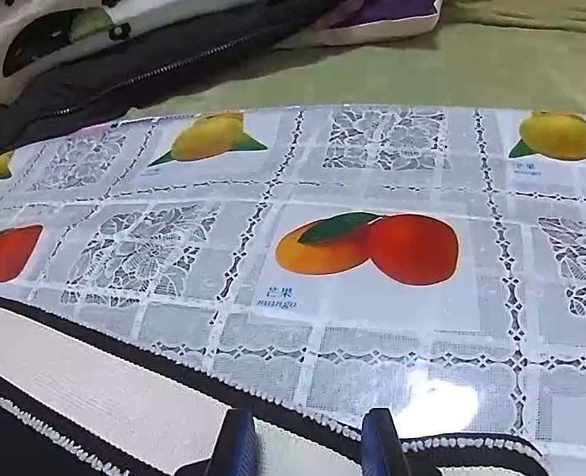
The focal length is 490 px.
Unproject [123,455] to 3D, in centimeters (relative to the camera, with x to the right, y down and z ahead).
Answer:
(-4.7, 5.8, 11.7)

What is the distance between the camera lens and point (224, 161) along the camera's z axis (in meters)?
0.32

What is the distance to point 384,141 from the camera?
309 mm

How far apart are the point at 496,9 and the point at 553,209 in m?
0.47

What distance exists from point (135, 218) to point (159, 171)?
6.0 cm

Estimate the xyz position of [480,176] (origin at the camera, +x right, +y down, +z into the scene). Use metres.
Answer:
(0.108, -0.038, 0.267)

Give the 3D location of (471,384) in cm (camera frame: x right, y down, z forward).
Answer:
(6.5, 5.2, 16.3)

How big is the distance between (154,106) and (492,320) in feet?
1.26

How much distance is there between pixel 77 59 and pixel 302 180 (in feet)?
1.12

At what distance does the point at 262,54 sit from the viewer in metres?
0.52

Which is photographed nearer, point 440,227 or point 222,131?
point 440,227

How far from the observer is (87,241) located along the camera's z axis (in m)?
0.27

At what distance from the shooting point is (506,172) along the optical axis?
26.6 centimetres

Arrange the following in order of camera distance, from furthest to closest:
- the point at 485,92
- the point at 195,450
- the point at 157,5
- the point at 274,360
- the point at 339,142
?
1. the point at 157,5
2. the point at 485,92
3. the point at 339,142
4. the point at 274,360
5. the point at 195,450

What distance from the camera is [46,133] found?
0.44 meters

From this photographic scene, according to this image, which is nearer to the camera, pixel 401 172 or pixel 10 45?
pixel 401 172

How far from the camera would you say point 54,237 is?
0.29m

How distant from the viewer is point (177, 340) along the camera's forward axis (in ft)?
0.66

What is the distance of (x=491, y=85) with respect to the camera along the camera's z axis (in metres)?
0.38

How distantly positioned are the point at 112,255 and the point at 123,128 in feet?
0.62

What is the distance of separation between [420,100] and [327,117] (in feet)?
0.27

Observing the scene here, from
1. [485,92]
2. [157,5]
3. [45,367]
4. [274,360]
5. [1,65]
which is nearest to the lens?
[45,367]
